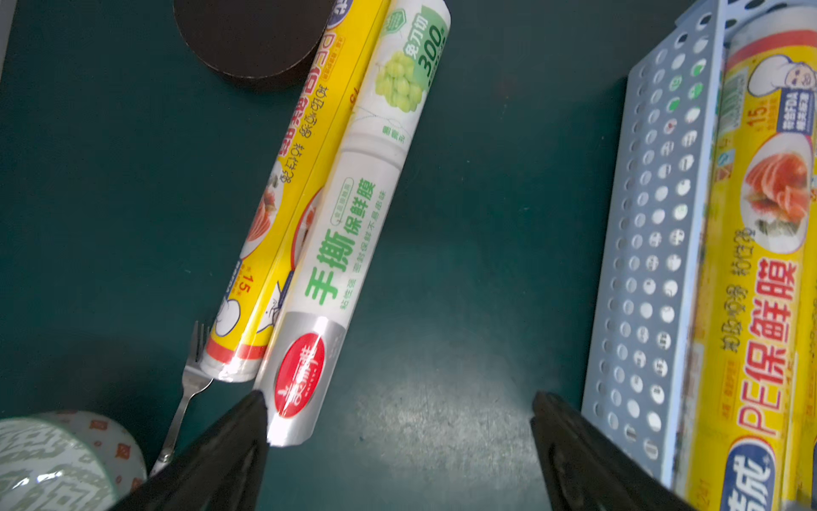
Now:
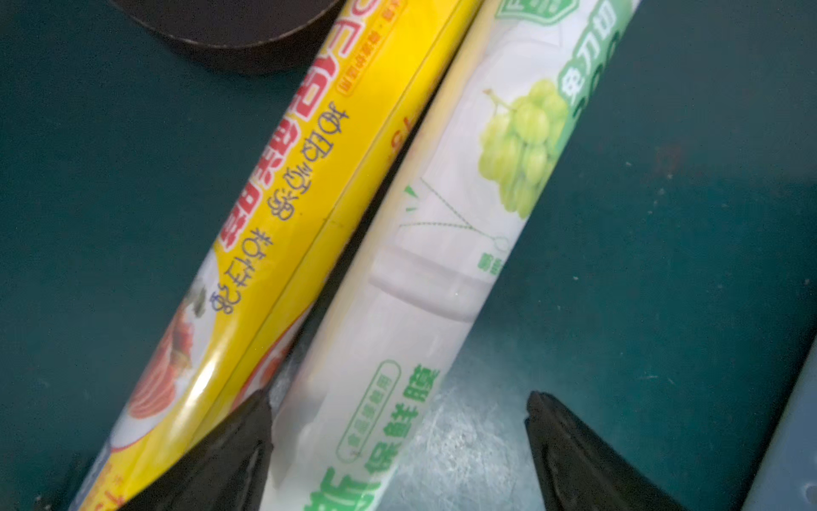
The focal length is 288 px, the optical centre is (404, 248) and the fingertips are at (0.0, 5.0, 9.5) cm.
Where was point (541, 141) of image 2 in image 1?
[401, 75]
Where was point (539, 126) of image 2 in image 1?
[399, 69]
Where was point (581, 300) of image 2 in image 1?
[472, 171]
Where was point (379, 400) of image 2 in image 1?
[346, 195]
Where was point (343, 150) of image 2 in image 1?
[328, 103]
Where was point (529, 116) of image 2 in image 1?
[393, 67]
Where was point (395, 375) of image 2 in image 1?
[352, 183]
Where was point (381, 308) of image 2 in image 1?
[344, 158]
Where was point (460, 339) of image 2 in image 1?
[391, 177]
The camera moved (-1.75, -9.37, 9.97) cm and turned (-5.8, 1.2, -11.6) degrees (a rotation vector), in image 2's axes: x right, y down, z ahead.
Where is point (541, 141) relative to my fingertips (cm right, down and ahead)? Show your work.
Same point in image 1: (401, 75)
Lens distortion: small
With the camera's turn undone = (401, 75) rotated by (5.8, -1.2, 11.6) degrees = (435, 36)
Disparity in x = 435 - 541 = -106 px
Pixels from centre = 435 - 404 = 31 px
Depth = (focal length · move right - pixels from centre · move ahead) / disparity = (288 · (-1.75) - 31 · 9.97) / (-106) = (-504 - 309.07) / (-106) = -813.07 / (-106) = 7.7 cm
Right of the camera ≈ 3.7 cm
Down from the camera ≈ -2.7 cm
From the fingertips = (right, down, depth) - fingertips = (3.7, -2.7, 7.7) - (0.0, 5.0, 9.5) = (3.7, -7.7, -1.8) cm
Would closing now pinch that exact spot? no
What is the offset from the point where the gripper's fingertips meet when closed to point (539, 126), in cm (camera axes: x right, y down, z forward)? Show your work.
Same point in image 1: (399, 69)
Lens distortion: small
With the camera's turn undone = (399, 69) rotated by (5.8, -1.2, 11.6) degrees = (434, 28)
Disparity in x = 434 - 539 = -105 px
Pixels from centre = 434 - 404 = 30 px
Depth = (focal length · move right - pixels from centre · move ahead) / disparity = (288 · (-1.75) - 30 · 9.97) / (-105) = (-504 - 299.1) / (-105) = -803.1 / (-105) = 7.6 cm
Right of the camera ≈ 3.6 cm
Down from the camera ≈ -3.0 cm
From the fingertips = (right, down, depth) - fingertips = (3.6, -3.0, 7.6) - (0.0, 5.0, 9.5) = (3.6, -8.0, -1.9) cm
Would closing now pinch that exact spot? no
